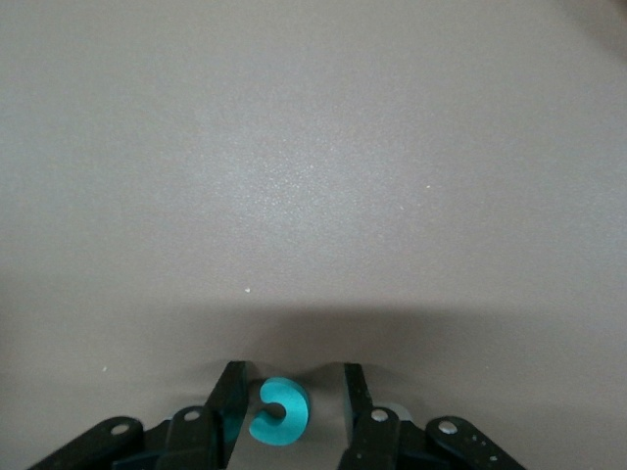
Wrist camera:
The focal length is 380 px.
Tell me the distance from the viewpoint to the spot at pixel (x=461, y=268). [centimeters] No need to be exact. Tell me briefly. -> About 15 centimetres.
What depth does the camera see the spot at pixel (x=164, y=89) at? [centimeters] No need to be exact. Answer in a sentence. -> It's 16 centimetres away.
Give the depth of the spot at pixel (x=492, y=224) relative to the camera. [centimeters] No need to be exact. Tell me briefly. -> Roughly 15 centimetres.
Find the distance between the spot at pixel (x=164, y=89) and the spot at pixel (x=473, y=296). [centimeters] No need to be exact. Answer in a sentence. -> It's about 16 centimetres.
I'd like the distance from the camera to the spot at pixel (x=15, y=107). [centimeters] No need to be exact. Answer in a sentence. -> Its depth is about 16 centimetres.
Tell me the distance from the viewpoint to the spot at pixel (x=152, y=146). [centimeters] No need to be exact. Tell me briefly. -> Approximately 16 centimetres.
